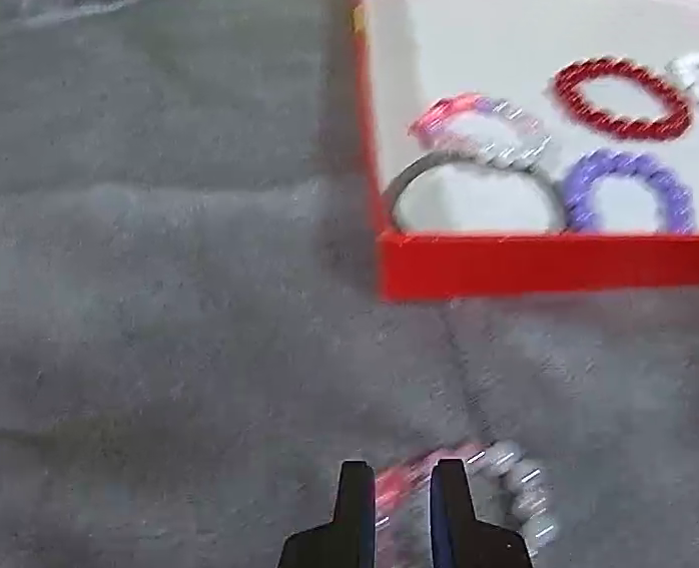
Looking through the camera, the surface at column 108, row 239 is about 21.7cm away.
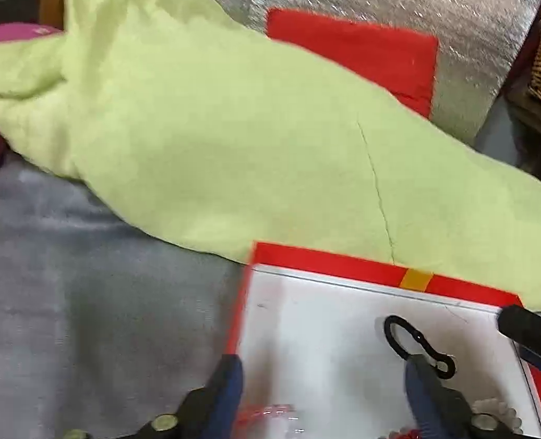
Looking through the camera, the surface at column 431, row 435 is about 7.1cm away.
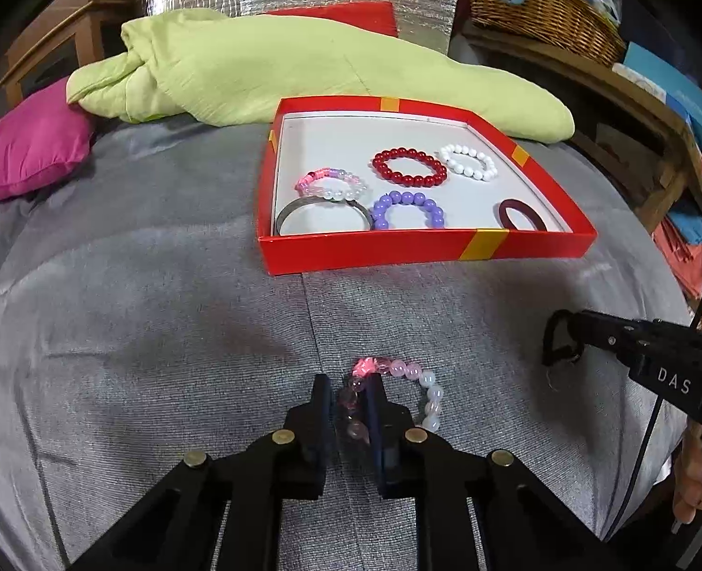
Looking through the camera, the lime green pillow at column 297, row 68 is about 28.3cm away.
